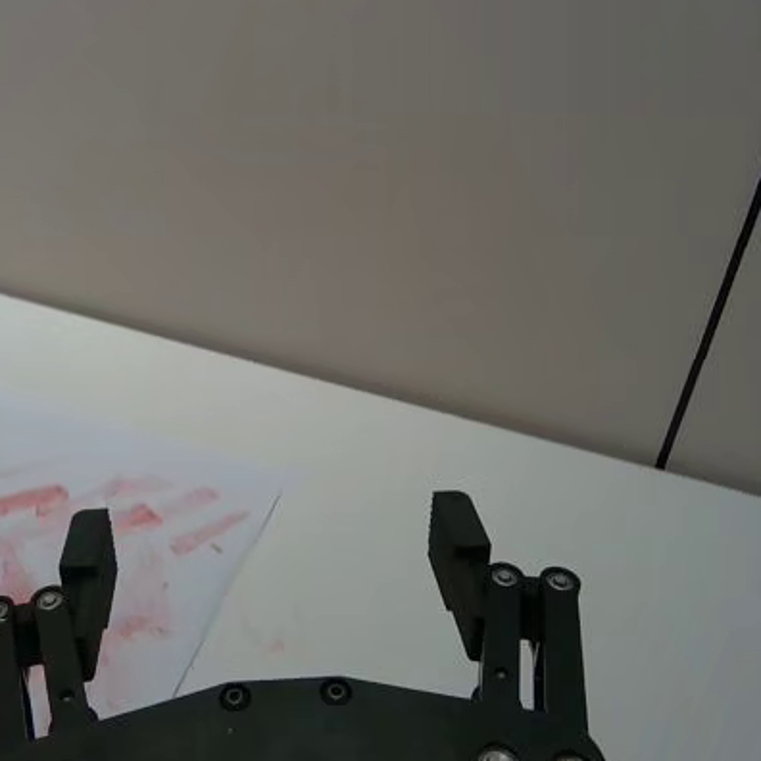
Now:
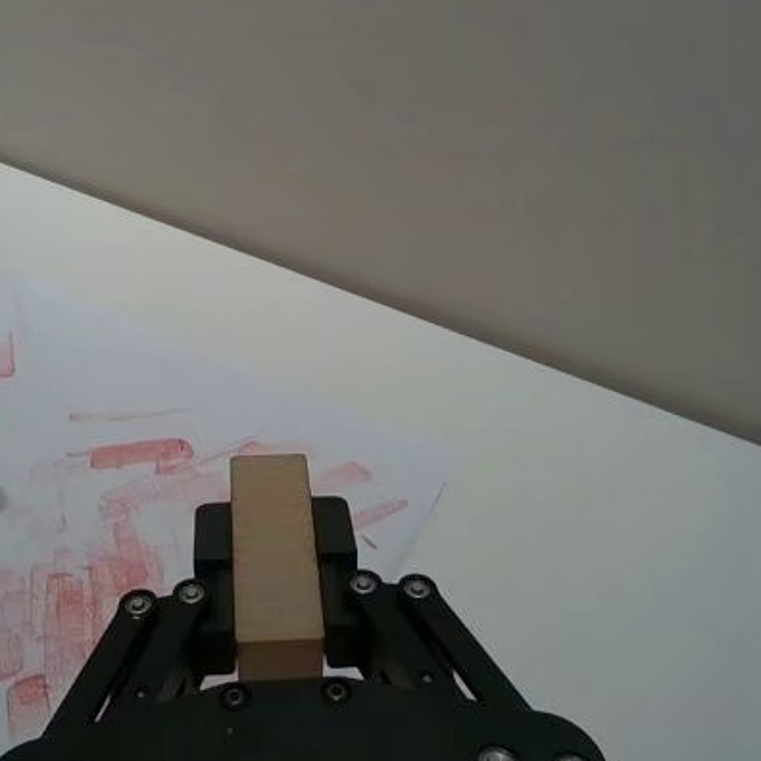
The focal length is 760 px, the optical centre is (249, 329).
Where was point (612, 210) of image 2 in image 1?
[388, 261]
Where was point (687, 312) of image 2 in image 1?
[456, 335]
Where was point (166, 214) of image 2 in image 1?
[35, 294]
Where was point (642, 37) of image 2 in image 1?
[383, 131]
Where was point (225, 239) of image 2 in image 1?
[90, 312]
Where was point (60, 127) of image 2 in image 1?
out of view
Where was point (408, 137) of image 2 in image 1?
[227, 215]
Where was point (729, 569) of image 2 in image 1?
[498, 531]
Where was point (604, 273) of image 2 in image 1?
[392, 311]
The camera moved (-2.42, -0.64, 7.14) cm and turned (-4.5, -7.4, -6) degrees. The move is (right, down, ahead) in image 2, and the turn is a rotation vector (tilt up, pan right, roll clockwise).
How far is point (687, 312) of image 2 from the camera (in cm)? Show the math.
In image 1: (456, 335)
Lens distortion: small
With the camera's turn undone = (456, 335) rotated by (4.5, 7.4, 6) degrees = (567, 302)
Disparity in x = 567 - 687 = -120 px
Pixels from centre = 567 - 249 = 318 px
Depth = (focal length * move right - pixels from centre * move ahead) / disparity = (760 * (-2.42) - 318 * 7.14) / (-120) = (-1839.2 - 2270.52) / (-120) = -4109.72 / (-120) = 34.2 cm
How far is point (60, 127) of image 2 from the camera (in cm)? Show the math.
In image 1: out of view, so can't triangulate
Depth by eye ≈ 50.1 cm
